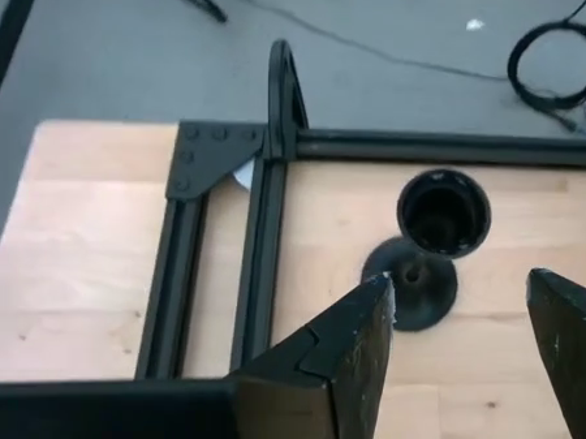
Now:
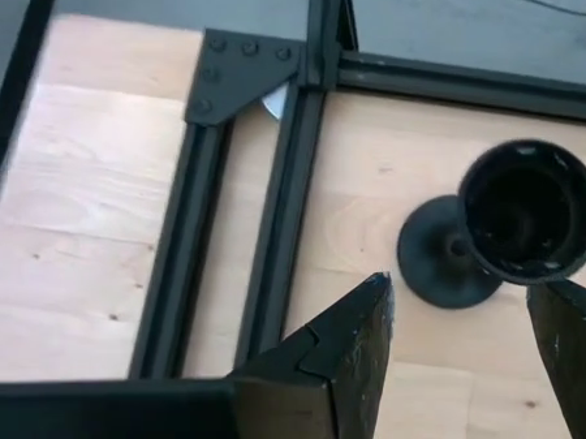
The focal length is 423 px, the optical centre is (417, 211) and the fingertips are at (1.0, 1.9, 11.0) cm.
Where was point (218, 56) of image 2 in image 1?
[192, 142]
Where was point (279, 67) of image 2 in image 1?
[246, 145]
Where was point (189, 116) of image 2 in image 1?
[170, 193]
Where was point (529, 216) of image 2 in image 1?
[450, 224]
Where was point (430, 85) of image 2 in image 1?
[374, 149]
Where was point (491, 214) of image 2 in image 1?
[423, 224]
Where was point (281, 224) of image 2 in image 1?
[259, 277]
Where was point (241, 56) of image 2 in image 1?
[212, 140]
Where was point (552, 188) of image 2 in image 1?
[457, 199]
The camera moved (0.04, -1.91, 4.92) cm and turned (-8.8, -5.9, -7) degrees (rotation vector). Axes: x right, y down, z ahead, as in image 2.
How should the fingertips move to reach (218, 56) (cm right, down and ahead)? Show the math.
In image 1: (192, 142)
Lens distortion: small
With the camera's turn undone = (192, 142) rotated by (8.8, 5.9, 7) degrees = (251, 54)
Parallax in x = 251 − 218 = 33 px
Pixels from centre = 251 − 417 = -166 px
Depth = (focal length × move right − pixels from centre × move ahead) ÷ parallax = (423 × 0.04 − (-166) × 4.92) ÷ 33 = (16.92 − (-816.72)) ÷ 33 = 833.64 ÷ 33 = 25.3 cm
Right of the camera ≈ -12.0 cm
Down from the camera ≈ -9.4 cm
From the fingertips = (right, down, depth) − fingertips = (-12.0, -9.4, 25.3) − (1.0, 1.9, 11.0) = (-13.0, -11.3, 14.3) cm
Between the fingers? no
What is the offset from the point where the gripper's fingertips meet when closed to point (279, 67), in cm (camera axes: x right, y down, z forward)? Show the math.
In image 1: (246, 145)
Lens distortion: small
With the camera's turn undone = (246, 145) rotated by (8.8, 5.9, 7) degrees = (302, 62)
Parallax in x = 302 − 279 = 23 px
Pixels from centre = 302 − 417 = -115 px
Depth = (focal length × move right − pixels from centre × move ahead) ÷ parallax = (423 × 0.04 − (-115) × 4.92) ÷ 23 = (16.92 − (-565.8)) ÷ 23 = 582.72 ÷ 23 = 25.3 cm
Right of the camera = (x − centre x) × depth ÷ focal length = (279 − 417) × 25.3 ÷ 423 = -8.3 cm
Down from the camera = (y − centre y) × depth ÷ focal length = (67 − 211) × 25.3 ÷ 423 = -8.6 cm
From the fingertips = (right, down, depth) − fingertips = (-8.3, -8.6, 25.3) − (1.0, 1.9, 11.0) = (-9.3, -10.5, 14.3) cm
Between the fingers? no
